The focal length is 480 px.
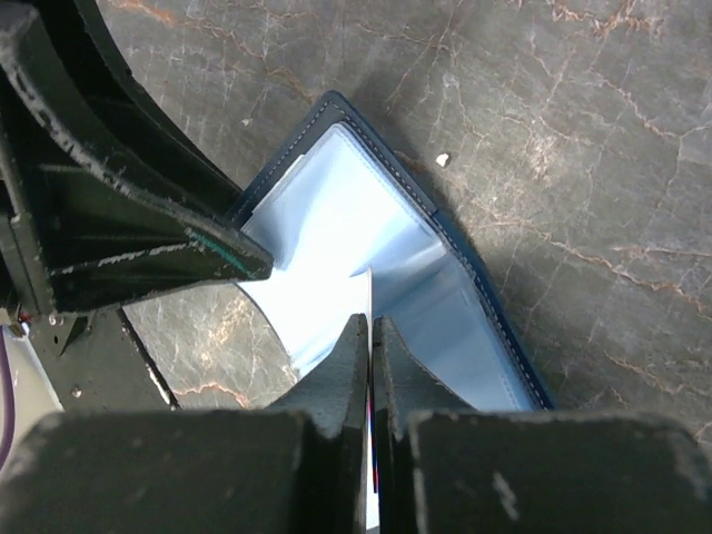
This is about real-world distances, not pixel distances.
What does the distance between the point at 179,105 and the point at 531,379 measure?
0.22m

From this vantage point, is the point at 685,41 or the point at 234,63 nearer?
the point at 685,41

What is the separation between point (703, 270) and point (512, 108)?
3.00 inches

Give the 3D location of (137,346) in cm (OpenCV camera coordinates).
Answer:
(-13.8, 5.1, 31.0)

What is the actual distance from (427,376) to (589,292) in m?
0.08

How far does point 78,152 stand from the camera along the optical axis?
0.13 m

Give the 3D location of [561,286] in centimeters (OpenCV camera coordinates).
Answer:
(6.7, 0.6, 15.5)

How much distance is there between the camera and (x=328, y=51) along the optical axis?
20.1 centimetres

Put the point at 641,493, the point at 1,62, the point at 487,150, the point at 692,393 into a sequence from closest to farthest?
the point at 641,493 < the point at 1,62 < the point at 692,393 < the point at 487,150

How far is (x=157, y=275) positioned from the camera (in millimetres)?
188

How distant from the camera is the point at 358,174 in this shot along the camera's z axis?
0.19m

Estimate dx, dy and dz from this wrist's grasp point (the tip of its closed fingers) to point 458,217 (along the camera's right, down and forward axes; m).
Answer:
(0.032, -0.035, 0.024)

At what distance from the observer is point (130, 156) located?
0.15 metres

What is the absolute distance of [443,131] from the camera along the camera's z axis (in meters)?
0.17

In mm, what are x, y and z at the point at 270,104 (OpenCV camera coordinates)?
(-39, -75, 223)

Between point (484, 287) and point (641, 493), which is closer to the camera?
point (641, 493)

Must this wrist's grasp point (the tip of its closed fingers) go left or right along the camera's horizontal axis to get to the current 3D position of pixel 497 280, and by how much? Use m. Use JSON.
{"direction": "right", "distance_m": 0.045}

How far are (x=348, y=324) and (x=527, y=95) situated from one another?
0.10m

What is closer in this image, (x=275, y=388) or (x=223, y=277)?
(x=223, y=277)

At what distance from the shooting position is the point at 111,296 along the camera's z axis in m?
0.18

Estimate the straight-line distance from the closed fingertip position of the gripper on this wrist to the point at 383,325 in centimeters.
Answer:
1.8

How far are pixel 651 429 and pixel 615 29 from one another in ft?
0.47

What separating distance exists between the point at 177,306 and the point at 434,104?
0.19 meters

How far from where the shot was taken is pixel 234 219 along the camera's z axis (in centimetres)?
21.0

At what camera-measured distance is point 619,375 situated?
0.481 feet

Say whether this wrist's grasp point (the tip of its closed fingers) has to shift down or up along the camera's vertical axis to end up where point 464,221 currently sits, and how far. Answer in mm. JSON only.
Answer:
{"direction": "up", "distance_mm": 34}

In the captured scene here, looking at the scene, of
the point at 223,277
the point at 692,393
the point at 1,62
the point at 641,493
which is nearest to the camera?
the point at 641,493
